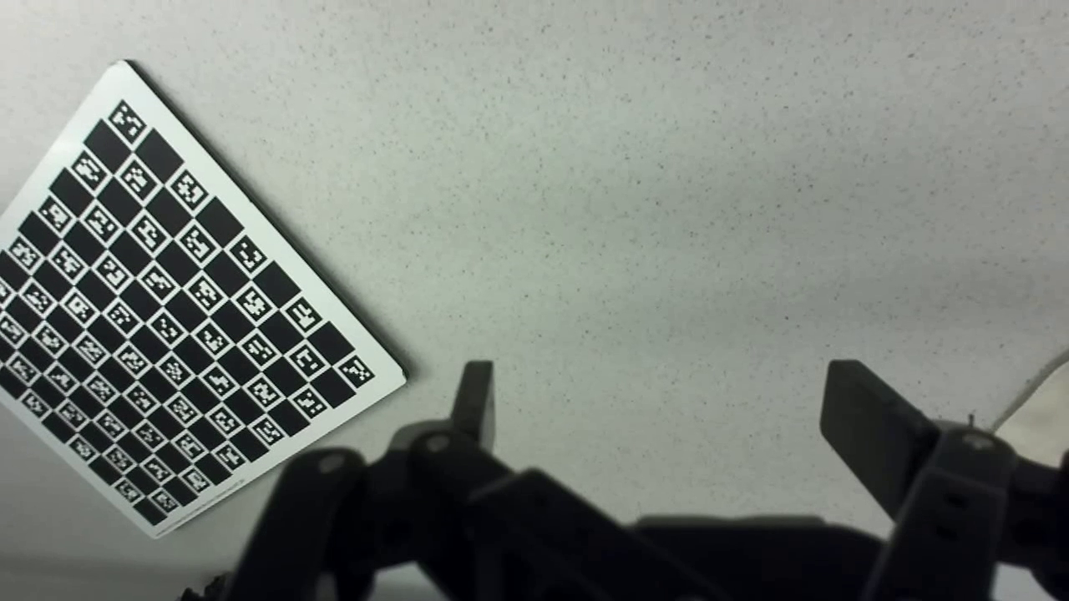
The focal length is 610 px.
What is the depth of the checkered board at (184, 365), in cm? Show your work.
Real size ≈ 30.2 cm
Edges: (24, 187), (273, 465)
Size in the image = sqrt((273 - 24)^2 + (465 - 187)^2) = 373 px
Distance from the camera = focal length * real size / size in the image = 610 * 30.2 / 373 = 49.4 cm
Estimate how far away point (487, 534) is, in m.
0.094
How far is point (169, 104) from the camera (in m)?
0.439
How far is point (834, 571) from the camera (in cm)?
8.6
